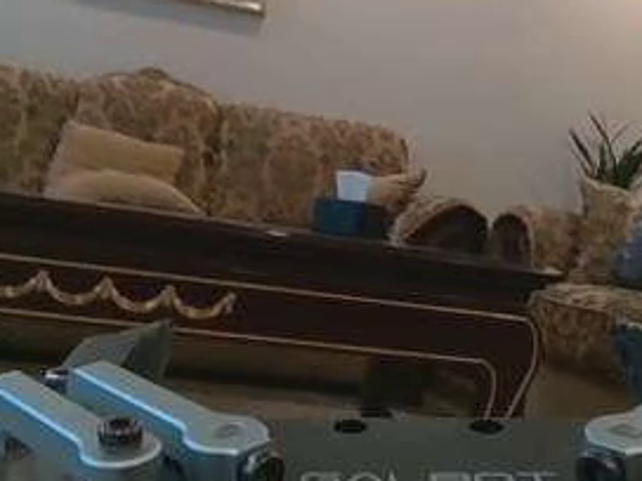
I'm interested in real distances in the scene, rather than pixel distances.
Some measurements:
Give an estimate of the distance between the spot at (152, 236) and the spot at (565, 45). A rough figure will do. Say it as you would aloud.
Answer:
two hundred ninety-eight centimetres
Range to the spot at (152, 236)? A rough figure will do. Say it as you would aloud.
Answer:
one hundred sixty-four centimetres
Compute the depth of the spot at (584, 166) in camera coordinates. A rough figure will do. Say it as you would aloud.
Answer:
three hundred ninety-nine centimetres
